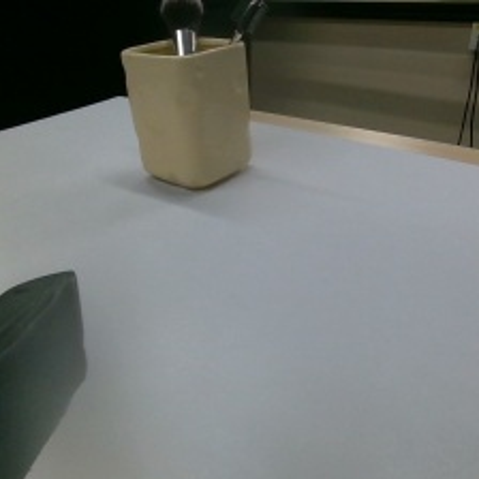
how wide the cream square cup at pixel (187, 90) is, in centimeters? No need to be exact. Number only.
10

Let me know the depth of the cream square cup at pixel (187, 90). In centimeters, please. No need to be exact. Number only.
35

